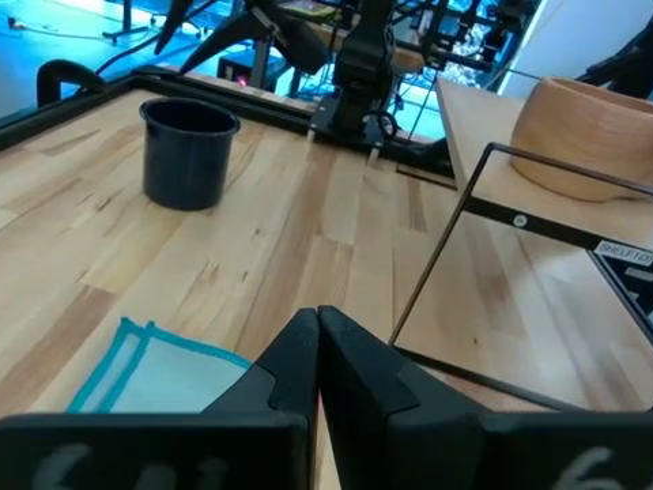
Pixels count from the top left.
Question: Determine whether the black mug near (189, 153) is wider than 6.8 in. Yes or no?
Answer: No.

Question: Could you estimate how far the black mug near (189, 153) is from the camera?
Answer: That's 42.7 cm.

